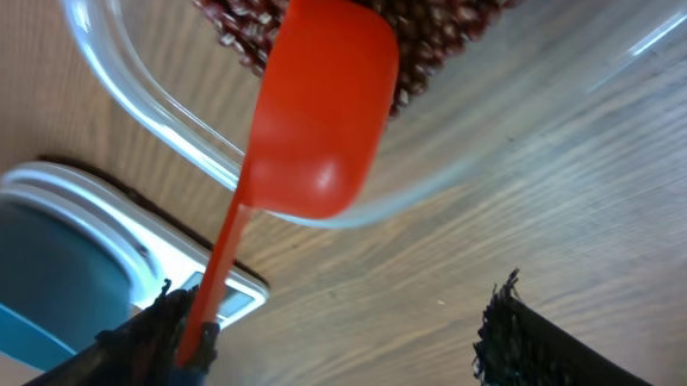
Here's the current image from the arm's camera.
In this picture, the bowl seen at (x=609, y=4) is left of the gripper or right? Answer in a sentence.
To line up with the bowl seen at (x=609, y=4), the gripper must shift right.
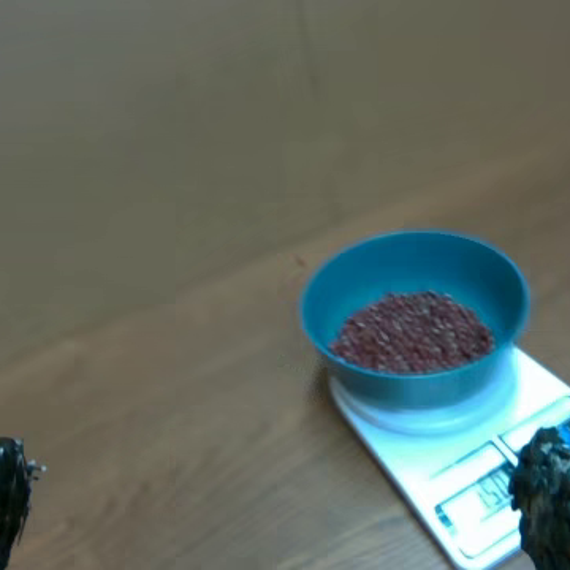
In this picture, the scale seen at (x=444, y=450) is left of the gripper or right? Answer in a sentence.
To line up with the scale seen at (x=444, y=450), the gripper must shift right.
